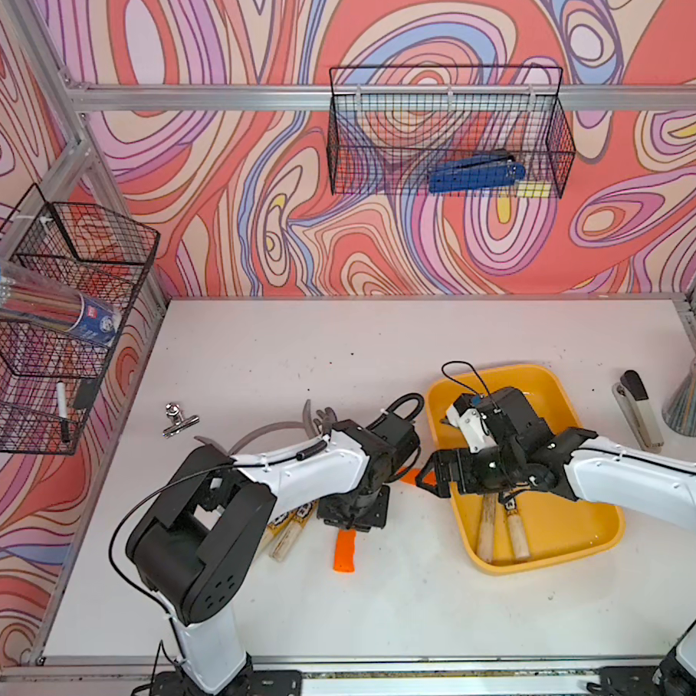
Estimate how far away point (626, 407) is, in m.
1.041
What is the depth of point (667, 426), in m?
1.022
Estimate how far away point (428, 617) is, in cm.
83.1
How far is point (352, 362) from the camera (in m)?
1.120
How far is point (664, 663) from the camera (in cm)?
67.5
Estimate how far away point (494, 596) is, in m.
0.840
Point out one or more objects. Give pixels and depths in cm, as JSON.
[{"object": "blue tool in basket", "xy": [503, 168], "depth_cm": 88.1}]
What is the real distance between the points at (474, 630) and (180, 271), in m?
0.910
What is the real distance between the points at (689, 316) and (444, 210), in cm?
59.4
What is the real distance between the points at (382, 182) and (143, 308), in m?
0.587
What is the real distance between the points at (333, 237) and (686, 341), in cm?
75.9
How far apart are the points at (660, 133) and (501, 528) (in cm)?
73.6
